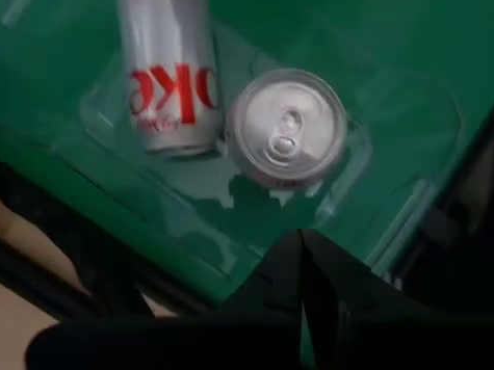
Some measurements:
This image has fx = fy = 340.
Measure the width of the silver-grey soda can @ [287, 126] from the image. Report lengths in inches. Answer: 2.4 in
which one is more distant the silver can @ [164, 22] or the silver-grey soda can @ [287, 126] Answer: the silver can
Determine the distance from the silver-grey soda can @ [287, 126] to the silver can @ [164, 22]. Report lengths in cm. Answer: 12.7 cm
